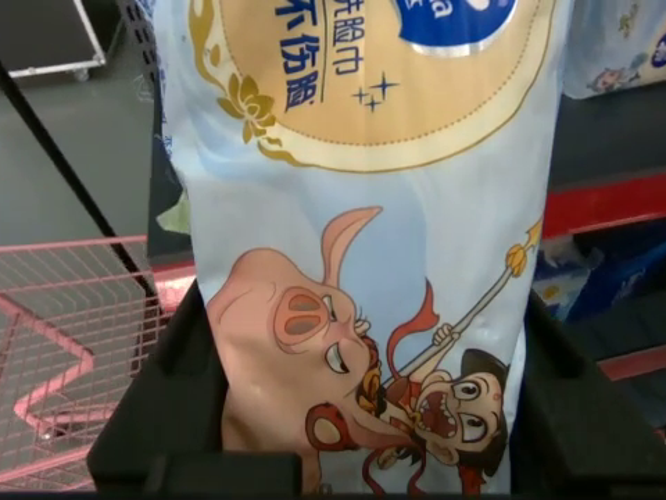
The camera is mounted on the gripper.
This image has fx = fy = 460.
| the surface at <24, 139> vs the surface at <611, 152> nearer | The surface at <611, 152> |
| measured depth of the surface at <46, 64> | 2.13 metres |
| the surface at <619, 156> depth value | 0.41 metres |
